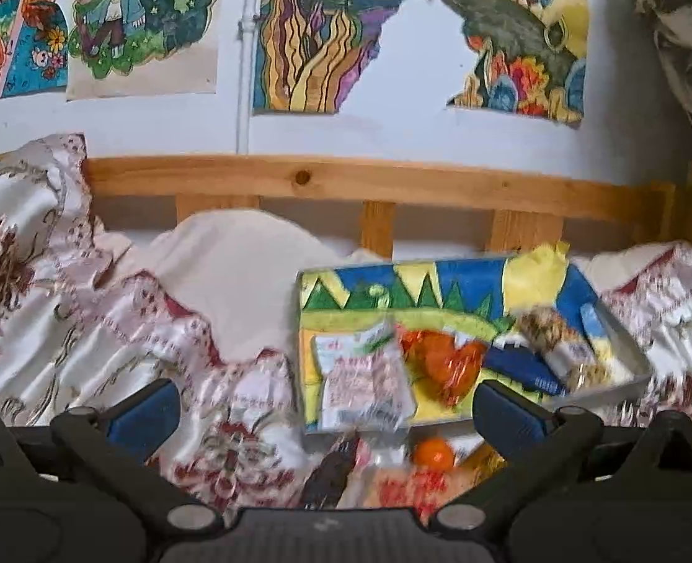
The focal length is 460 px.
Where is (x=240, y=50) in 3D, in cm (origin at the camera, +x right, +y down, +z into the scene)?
(-15.0, -33.3, 59.3)

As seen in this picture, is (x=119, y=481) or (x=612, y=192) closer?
(x=119, y=481)

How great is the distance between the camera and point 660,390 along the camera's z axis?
0.380 meters

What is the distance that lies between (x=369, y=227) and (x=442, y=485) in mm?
390

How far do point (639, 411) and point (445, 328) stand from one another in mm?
235

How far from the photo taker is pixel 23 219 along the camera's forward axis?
0.372m

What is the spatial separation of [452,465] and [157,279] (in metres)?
0.334

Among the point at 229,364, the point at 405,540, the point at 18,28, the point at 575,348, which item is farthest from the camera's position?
the point at 18,28

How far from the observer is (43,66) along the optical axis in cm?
56.8

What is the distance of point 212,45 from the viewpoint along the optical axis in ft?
1.926

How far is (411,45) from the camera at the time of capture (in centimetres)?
60.5

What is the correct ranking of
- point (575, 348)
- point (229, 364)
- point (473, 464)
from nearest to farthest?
1. point (473, 464)
2. point (575, 348)
3. point (229, 364)

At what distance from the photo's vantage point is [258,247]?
1.825ft

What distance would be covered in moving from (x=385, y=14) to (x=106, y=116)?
1.476ft

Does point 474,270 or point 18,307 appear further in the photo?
point 474,270

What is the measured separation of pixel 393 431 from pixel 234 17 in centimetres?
58.3

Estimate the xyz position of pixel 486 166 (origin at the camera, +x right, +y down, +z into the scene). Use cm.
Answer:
(21.7, -17.6, 66.9)

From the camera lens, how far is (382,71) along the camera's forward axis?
0.617 meters

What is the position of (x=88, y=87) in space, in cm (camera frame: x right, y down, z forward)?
(-39.9, -30.3, 59.1)

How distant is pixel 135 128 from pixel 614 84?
30.64 inches

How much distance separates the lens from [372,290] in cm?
56.0

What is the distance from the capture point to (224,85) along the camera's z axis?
24.01 inches

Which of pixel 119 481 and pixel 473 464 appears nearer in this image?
pixel 119 481
